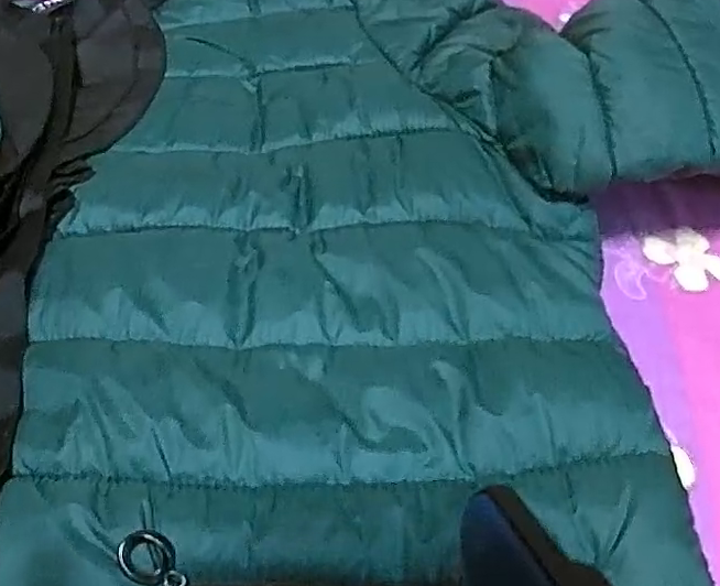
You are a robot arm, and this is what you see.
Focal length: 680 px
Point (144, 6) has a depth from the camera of 0.326 meters.
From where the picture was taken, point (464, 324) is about 0.211 meters away.
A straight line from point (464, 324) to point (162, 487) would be 0.104 meters long.
